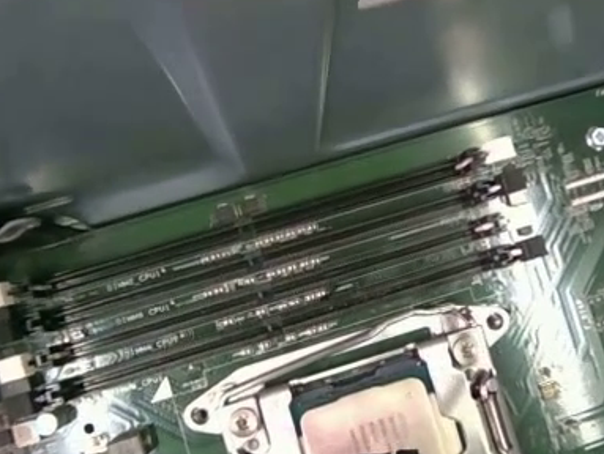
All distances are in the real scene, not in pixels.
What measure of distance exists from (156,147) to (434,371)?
0.336ft

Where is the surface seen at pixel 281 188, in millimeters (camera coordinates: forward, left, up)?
(195, 6, 12)

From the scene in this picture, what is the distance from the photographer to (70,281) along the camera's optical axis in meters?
0.191

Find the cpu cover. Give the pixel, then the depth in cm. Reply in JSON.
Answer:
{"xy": [483, 388], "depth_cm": 18.4}

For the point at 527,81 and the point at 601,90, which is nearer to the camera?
the point at 527,81

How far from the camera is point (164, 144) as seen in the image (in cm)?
14.4

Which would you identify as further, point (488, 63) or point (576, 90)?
point (576, 90)

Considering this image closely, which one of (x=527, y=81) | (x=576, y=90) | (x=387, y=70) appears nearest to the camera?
(x=387, y=70)

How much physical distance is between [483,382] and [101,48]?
14.5cm

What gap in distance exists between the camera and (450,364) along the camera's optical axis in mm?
185

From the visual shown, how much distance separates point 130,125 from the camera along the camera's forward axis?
124 millimetres

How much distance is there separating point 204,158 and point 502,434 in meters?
0.119

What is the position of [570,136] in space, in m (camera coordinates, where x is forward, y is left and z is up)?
(0.199, -0.088, 0.030)

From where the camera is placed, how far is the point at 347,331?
190 millimetres

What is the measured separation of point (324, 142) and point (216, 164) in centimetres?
3.1

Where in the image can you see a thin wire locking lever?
(328, 352)

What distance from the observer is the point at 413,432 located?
0.181m

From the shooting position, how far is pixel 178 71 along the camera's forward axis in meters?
0.104

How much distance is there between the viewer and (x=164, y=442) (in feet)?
0.617
